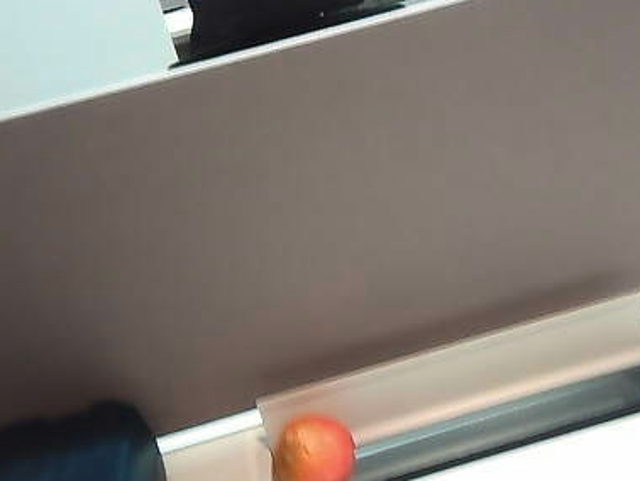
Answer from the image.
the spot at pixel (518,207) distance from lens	26.4 inches.
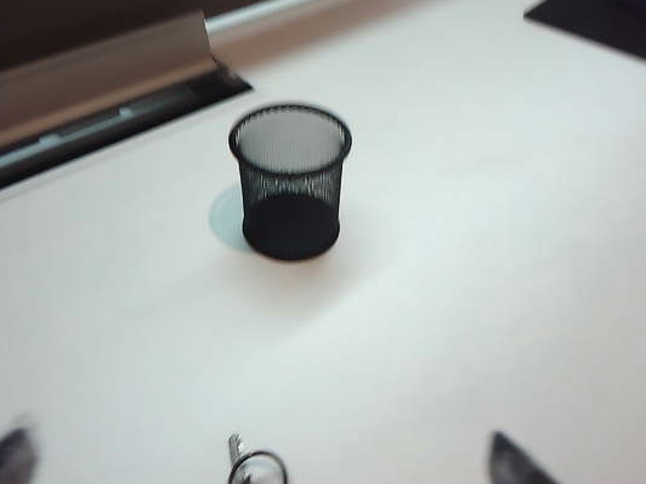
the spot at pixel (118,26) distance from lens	23.6 inches.
